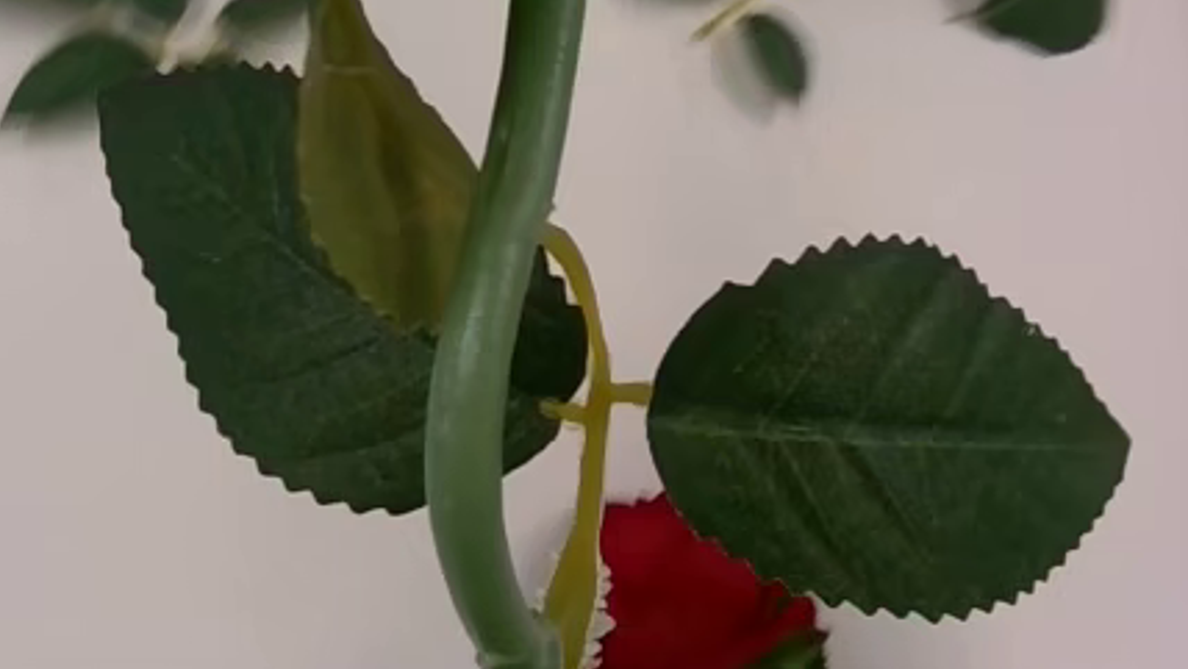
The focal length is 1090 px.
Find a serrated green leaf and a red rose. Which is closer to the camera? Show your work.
Serrated green leaf: at (895, 426), depth ≈ 9.4 cm
Red rose: at (673, 606), depth ≈ 33.7 cm
Comparison: 9.4 < 33.7
Closer to the camera: serrated green leaf
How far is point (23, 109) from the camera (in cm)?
38.9
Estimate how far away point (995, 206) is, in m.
0.479
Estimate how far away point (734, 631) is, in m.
0.340
